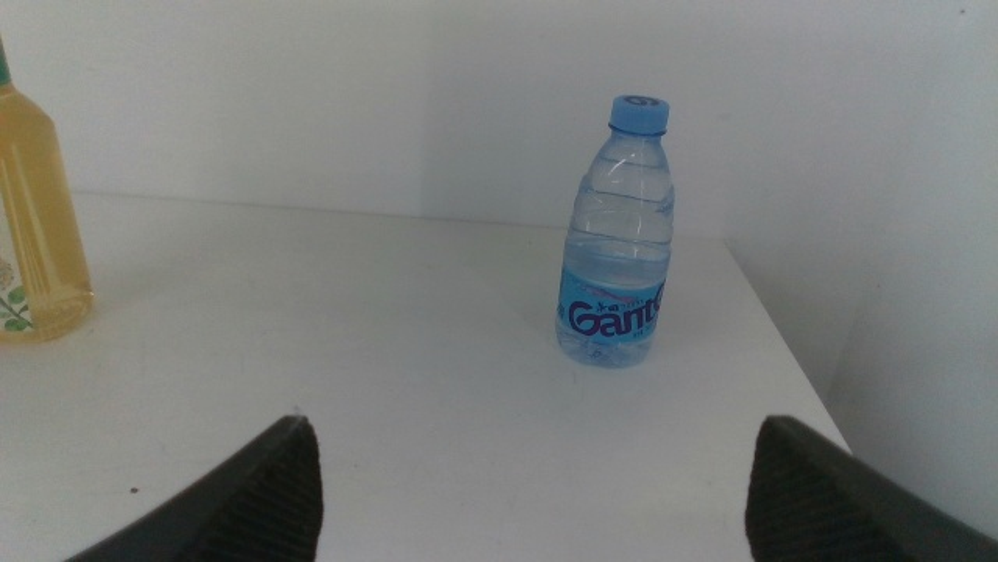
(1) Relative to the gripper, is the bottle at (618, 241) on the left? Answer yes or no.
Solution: no
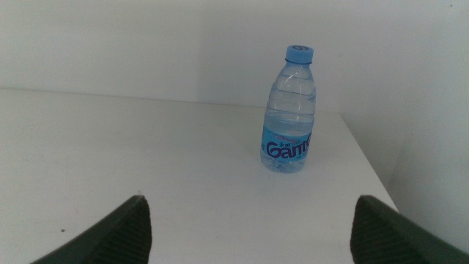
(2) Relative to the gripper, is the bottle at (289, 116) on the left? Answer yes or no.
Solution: no
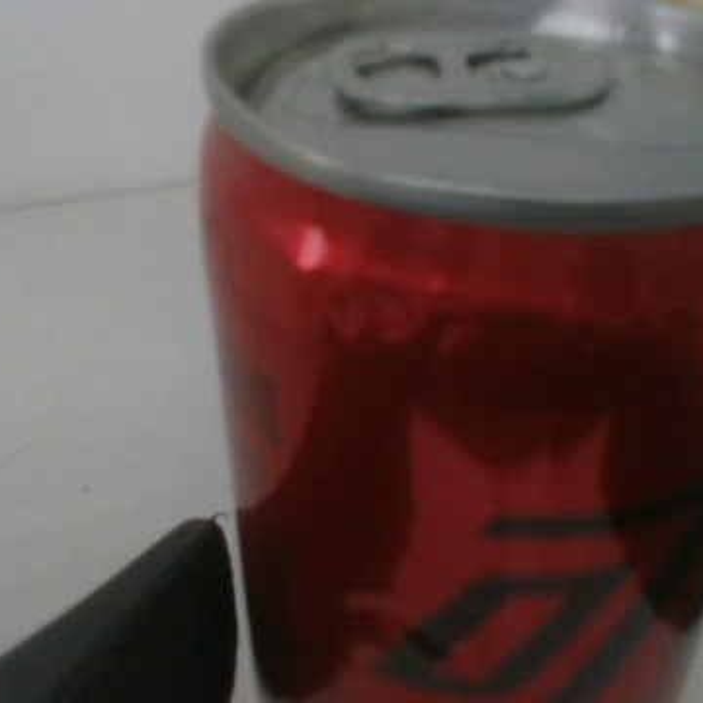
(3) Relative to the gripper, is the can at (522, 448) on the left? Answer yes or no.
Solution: no
